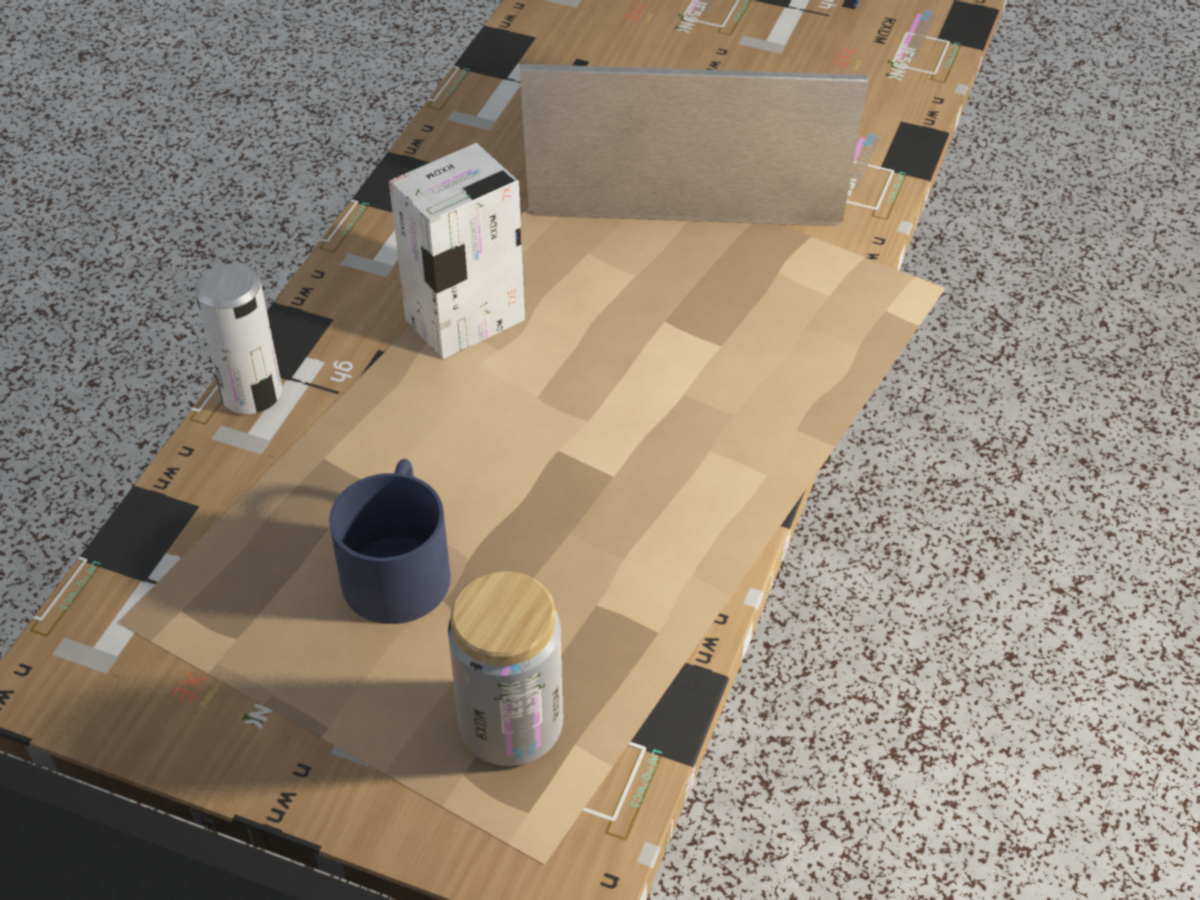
How far away does the can located at (239,338) sit from the point where this was shot? Reply in plain English.
Depth: 1.36 meters.
whether the box located at (459,249) is farther from the viewer than the jar located at (506,668)
(yes/no)
Yes.
What's the camera's distance to the laptop located at (690,143)? Reply in plain English.
Maybe 1.51 meters.
Are the camera and the point at (170,224) separated by more than 6.5 meters? (yes/no)
No.
When you look at this picture and think about how far things are from the camera, which would you say is nearer, the point at (410,467) or the point at (735,215)? Reply in plain English.
Going with the point at (410,467).
Can you tell me whether the point at (527,97) or the point at (257,870) is closer to the camera? Reply in plain English.
The point at (257,870) is the nearer one.
Less than 0.92 meters from the camera: is that where the point at (592,115) is? (yes/no)
No.
